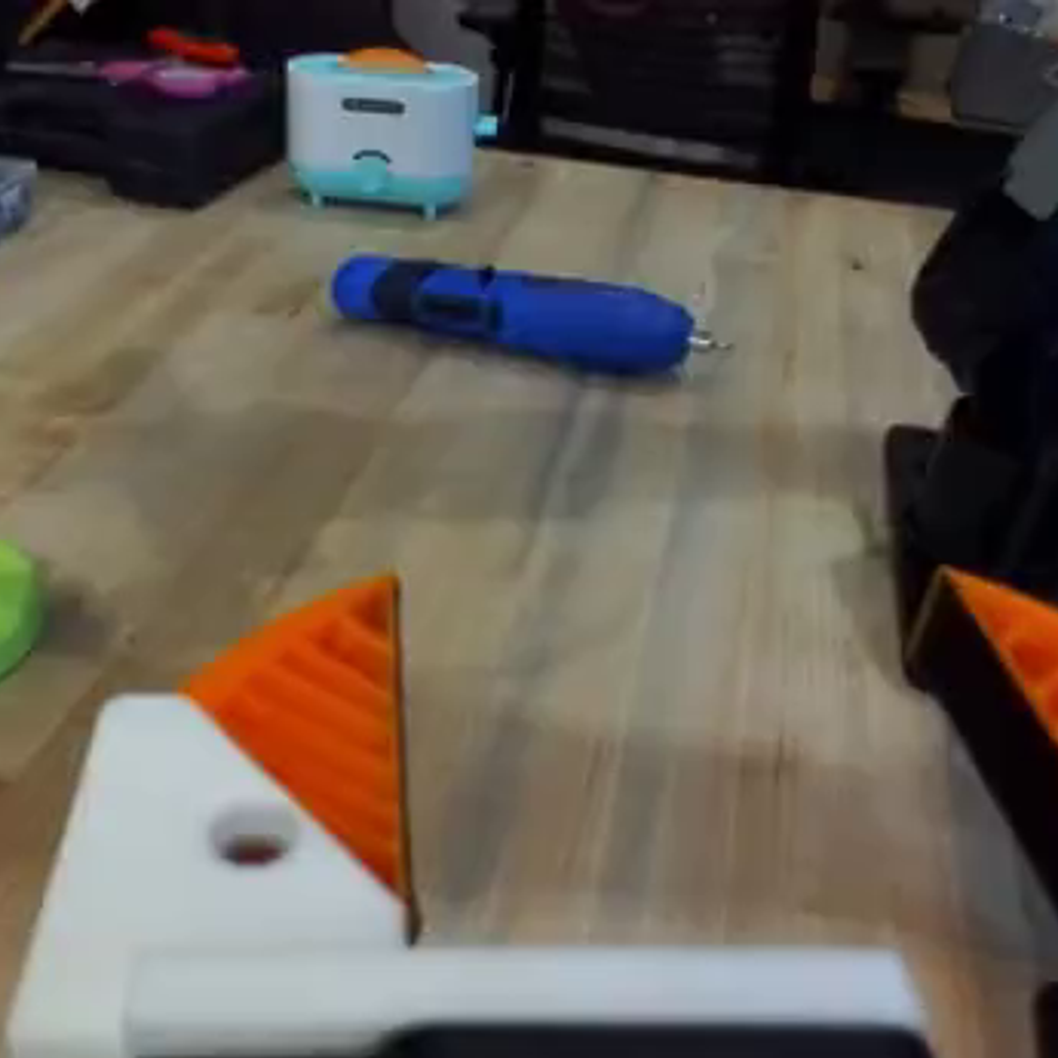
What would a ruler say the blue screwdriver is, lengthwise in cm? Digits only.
22.7
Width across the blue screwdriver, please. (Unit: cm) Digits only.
4.2
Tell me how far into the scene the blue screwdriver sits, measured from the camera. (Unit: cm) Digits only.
59.4
